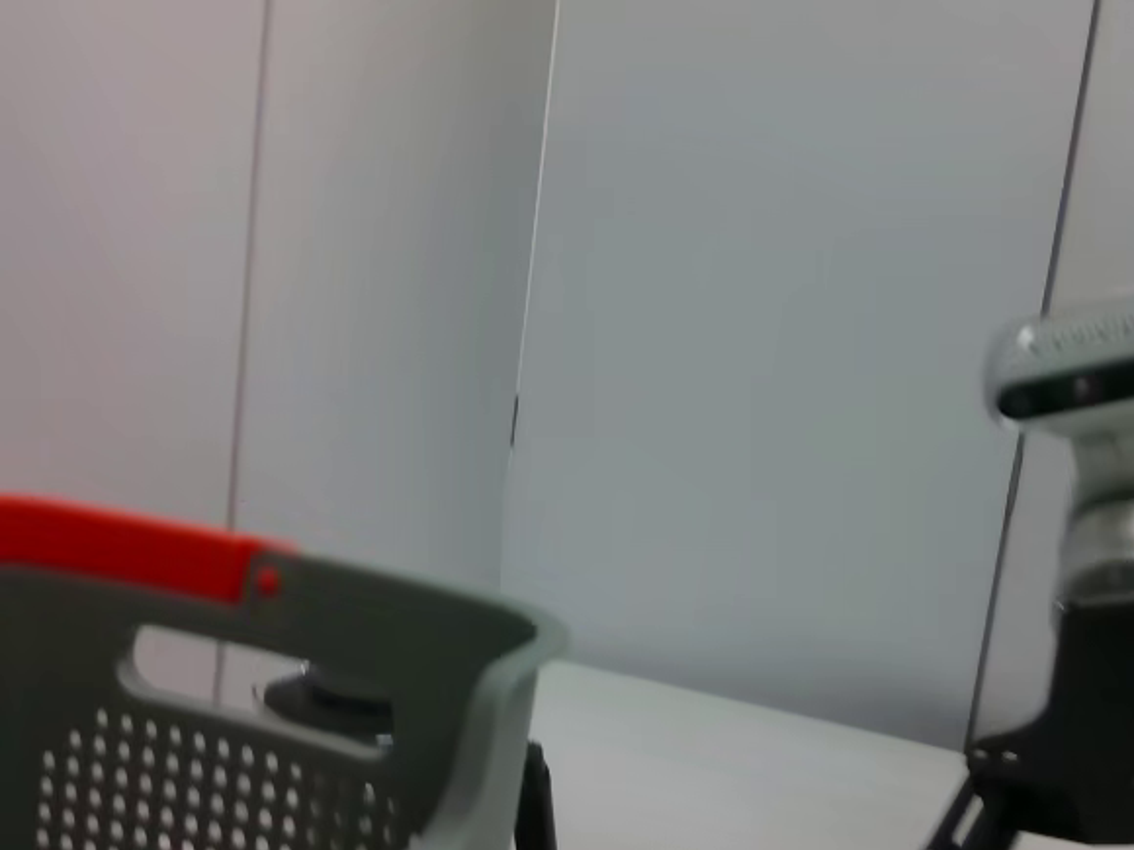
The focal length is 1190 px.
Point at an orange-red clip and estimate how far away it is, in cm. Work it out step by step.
Location: (137, 550)
Endpoints: (122, 581), (134, 514)
Size in pixels = sqrt((134 - 122)^2 + (581 - 514)^2) = 68 px
Real size ≈ 2.4 cm
Distance from the camera = focal length * real size / size in pixels = 1190 * 2.4 / 68 = 42.0 cm
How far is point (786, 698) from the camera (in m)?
0.935
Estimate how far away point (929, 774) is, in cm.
80.7
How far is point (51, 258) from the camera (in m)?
0.471
